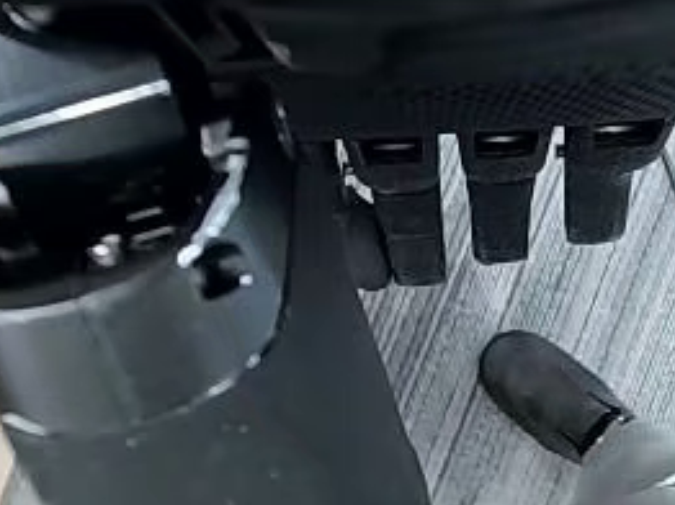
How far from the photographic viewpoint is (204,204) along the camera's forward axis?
0.07 metres

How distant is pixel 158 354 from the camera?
0.213 feet

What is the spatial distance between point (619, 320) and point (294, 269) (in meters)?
0.54

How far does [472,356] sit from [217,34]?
1.777ft

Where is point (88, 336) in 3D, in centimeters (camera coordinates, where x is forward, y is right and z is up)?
(6.3, -1.9, -0.7)

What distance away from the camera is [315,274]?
0.07 metres

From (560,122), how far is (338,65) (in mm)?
31

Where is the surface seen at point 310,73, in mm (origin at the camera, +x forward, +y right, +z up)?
(64, -2, 14)

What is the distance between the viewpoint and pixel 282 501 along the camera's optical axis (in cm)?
7.6

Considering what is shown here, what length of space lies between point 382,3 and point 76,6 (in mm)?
22

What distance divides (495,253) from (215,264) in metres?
0.09

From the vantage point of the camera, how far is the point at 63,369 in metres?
0.06

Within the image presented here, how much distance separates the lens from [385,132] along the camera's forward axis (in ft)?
0.26

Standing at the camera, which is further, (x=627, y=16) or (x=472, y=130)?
(x=472, y=130)

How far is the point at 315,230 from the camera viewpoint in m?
0.07

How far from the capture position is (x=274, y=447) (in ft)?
0.24

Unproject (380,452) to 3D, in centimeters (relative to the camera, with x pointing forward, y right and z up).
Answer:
(8.5, 0.5, -2.2)

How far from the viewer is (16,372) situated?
0.213 feet
